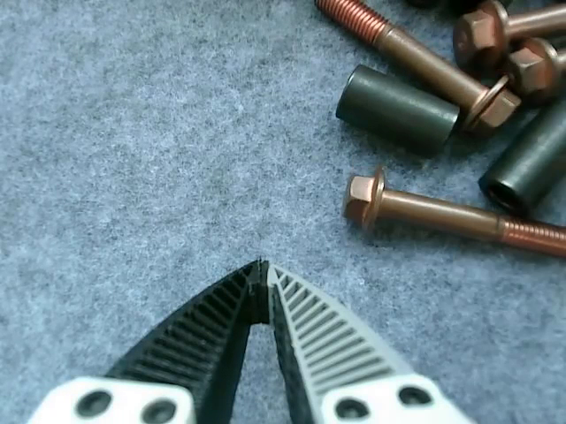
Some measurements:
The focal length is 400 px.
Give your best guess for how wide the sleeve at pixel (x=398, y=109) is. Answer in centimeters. 2.2 centimeters.
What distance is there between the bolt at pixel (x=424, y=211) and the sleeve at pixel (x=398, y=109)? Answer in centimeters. 4.1 centimeters.
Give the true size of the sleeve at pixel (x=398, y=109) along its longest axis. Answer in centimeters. 4.5 centimeters.
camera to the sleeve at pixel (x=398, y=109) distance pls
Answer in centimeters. 15.7 centimeters.
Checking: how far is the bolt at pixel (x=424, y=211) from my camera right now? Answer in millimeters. 159 millimeters.
